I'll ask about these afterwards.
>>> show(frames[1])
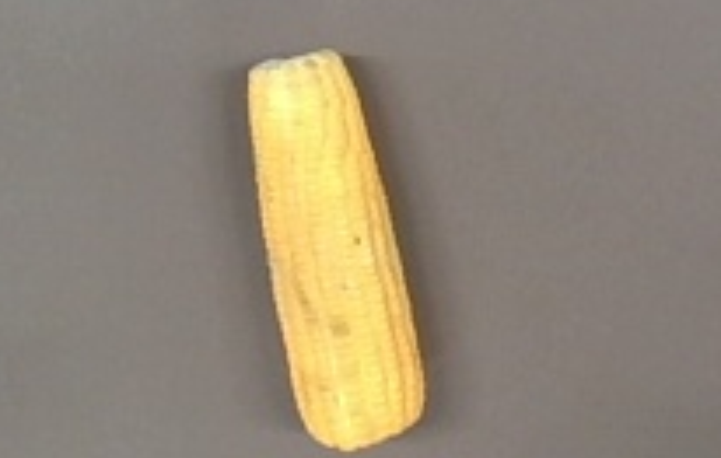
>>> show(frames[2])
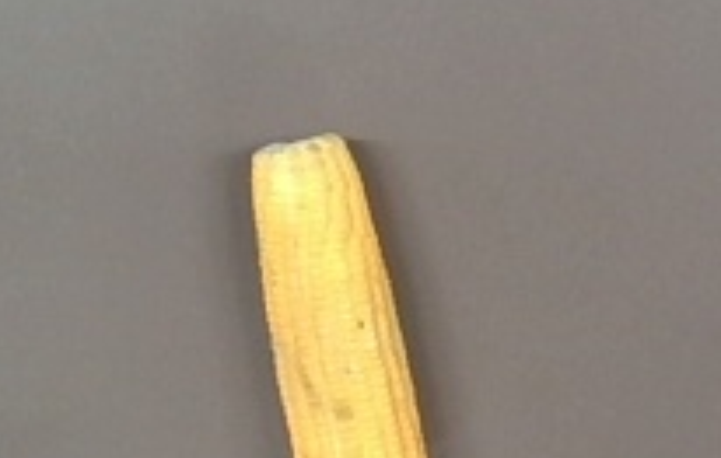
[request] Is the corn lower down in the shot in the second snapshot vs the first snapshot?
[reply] Yes.
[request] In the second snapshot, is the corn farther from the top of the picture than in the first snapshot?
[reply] Yes.
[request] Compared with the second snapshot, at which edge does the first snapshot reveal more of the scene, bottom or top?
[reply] Bottom.
